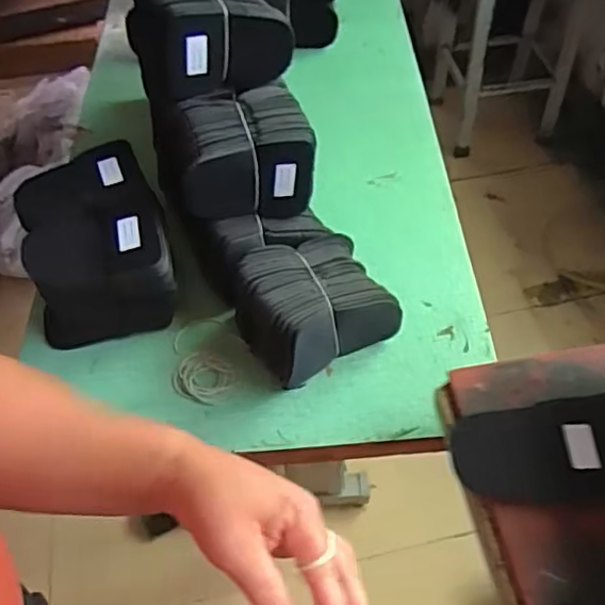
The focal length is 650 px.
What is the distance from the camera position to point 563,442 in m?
0.547

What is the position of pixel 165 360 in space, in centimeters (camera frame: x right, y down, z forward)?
(-14.9, 6.3, 71.0)

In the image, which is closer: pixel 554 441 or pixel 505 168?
pixel 554 441

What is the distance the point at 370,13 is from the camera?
1124mm

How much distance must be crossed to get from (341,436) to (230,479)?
27.9cm

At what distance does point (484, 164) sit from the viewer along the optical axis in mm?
2029

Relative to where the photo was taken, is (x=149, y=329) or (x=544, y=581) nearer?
(x=544, y=581)

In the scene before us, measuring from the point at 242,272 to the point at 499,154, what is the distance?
1566 mm

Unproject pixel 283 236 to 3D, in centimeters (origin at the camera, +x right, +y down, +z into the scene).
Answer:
(-2.0, -7.1, 70.4)

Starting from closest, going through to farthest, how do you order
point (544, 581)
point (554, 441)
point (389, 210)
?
point (544, 581)
point (554, 441)
point (389, 210)

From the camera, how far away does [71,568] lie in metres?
1.280

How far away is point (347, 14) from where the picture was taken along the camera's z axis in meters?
1.090

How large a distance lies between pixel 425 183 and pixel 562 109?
1.244 metres

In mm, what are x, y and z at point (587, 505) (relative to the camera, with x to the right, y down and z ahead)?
(232, 165, 522)

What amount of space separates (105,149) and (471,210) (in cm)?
133.9

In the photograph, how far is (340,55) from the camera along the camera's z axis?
1073mm

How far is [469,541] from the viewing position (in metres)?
1.261

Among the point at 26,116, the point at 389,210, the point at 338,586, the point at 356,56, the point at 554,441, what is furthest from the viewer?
the point at 26,116

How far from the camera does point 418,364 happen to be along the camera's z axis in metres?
0.703

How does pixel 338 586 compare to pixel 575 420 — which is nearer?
pixel 338 586

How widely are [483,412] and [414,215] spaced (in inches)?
12.97

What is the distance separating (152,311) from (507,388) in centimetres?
37.5

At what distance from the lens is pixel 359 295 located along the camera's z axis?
0.665 meters
